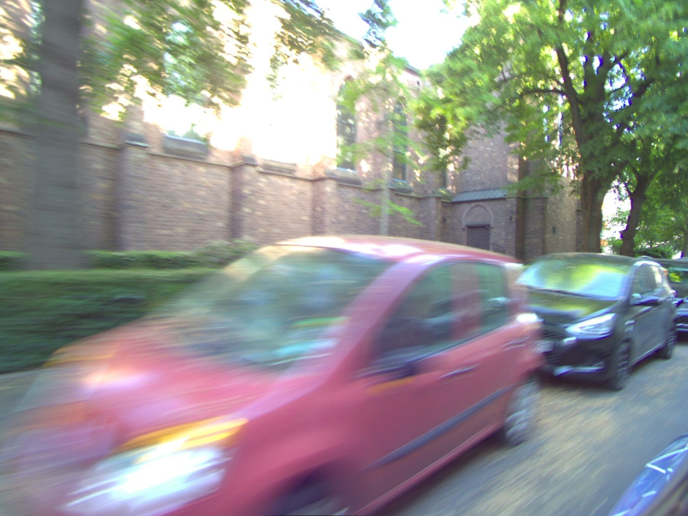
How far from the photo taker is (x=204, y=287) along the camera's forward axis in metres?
2.93

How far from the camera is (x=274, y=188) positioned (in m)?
21.0

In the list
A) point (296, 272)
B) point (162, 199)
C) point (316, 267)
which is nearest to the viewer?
point (296, 272)

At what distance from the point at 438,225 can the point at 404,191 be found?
3199mm

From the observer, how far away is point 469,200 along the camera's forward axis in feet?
102

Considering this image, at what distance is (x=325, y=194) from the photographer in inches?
862

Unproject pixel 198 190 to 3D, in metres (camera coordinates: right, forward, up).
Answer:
(-6.36, 18.29, 2.83)

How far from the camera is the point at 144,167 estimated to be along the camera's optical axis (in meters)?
15.5

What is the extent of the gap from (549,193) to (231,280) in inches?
1303

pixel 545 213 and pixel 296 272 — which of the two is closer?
pixel 296 272

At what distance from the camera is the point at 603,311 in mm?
5585

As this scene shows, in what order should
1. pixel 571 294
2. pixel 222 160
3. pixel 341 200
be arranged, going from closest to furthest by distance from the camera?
pixel 571 294
pixel 222 160
pixel 341 200

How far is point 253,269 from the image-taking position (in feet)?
9.28

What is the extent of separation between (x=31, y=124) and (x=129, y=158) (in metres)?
10.7

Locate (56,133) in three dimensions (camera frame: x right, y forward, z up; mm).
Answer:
(-3768, 5336, 1563)

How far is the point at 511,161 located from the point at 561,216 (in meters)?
7.57

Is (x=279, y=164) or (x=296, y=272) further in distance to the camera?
(x=279, y=164)

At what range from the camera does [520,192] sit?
28.6 metres

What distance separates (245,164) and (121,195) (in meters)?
5.27

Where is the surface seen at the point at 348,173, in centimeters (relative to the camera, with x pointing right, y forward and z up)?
(25, 2468, 467)

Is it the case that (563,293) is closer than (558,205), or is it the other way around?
(563,293)

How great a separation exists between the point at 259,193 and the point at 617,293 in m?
17.1

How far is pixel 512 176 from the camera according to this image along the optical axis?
2889 centimetres
